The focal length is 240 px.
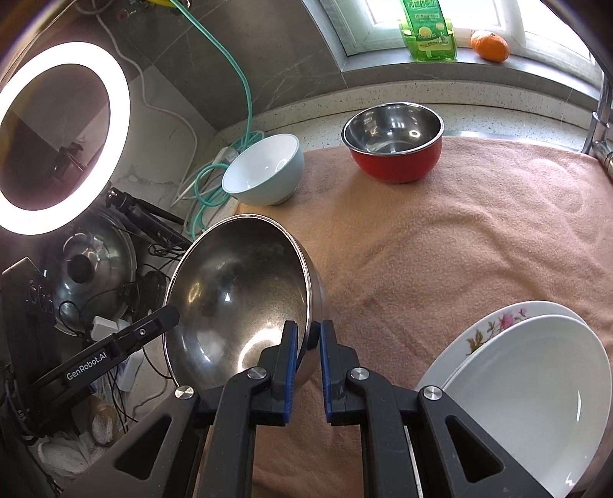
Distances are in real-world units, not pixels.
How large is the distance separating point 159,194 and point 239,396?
19.25 inches

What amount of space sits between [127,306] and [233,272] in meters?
0.436

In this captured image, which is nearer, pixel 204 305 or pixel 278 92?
pixel 204 305

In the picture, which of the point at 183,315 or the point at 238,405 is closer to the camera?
the point at 238,405

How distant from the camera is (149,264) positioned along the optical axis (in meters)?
0.453

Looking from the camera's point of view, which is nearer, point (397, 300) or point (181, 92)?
point (397, 300)

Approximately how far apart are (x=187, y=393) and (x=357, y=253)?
0.189m

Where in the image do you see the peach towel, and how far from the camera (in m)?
(440, 249), 0.187 m

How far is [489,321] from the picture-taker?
0.127 metres

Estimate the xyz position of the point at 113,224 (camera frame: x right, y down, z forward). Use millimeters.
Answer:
(-475, -102, 428)

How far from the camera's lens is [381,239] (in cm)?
21.5

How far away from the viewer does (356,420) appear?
2.55 inches

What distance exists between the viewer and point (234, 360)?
0.577ft

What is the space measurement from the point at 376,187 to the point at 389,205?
32 millimetres

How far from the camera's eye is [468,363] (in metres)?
0.103

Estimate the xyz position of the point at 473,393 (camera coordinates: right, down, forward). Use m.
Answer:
(0.110, 0.085, 0.112)

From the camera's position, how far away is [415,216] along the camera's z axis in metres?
0.207

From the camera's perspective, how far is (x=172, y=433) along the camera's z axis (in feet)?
0.148
